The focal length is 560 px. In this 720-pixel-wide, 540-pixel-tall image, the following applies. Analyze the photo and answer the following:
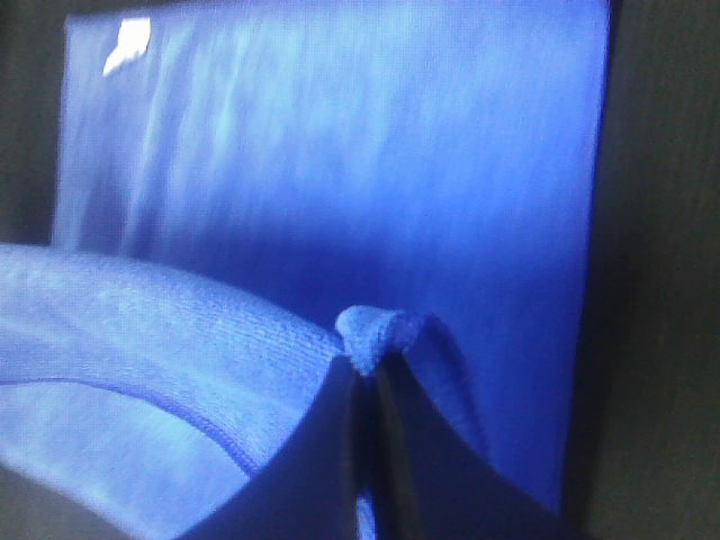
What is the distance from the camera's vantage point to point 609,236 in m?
0.202

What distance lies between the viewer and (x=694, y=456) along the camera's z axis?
0.193m

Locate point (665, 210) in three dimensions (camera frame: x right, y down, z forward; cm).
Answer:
(10.5, -1.4, 19.5)

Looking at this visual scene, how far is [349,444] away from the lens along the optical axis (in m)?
0.083

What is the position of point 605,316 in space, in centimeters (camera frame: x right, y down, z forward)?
(8.8, 2.4, 20.3)

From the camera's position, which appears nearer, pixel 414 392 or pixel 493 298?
pixel 414 392

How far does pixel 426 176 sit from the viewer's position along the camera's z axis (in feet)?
0.750

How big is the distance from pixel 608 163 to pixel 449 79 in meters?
0.069

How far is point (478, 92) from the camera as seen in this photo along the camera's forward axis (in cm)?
21.9

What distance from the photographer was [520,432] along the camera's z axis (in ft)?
0.698

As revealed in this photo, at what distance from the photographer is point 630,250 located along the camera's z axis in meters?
0.200

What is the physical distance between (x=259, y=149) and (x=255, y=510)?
8.66 inches

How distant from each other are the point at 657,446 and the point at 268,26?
0.780ft

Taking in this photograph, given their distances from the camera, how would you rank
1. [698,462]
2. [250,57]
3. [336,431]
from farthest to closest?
[250,57]
[698,462]
[336,431]

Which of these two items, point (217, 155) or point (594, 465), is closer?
point (594, 465)

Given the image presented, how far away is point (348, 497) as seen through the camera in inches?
2.74

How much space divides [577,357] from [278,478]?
0.527ft
